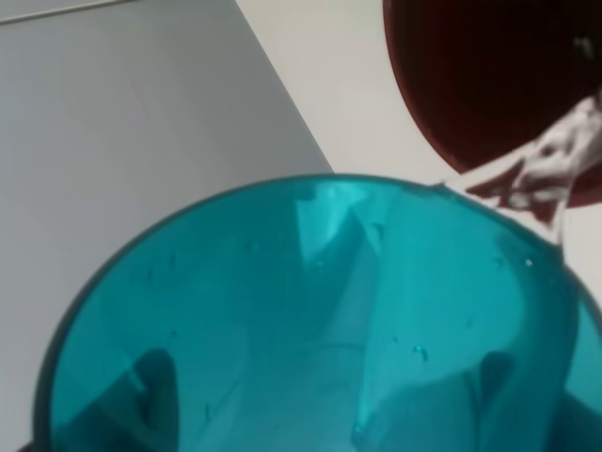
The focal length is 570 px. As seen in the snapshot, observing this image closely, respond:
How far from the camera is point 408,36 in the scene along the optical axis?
145mm

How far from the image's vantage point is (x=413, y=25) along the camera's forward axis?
0.144m

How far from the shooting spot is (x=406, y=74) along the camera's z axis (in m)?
0.149

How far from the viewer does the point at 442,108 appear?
0.510 ft
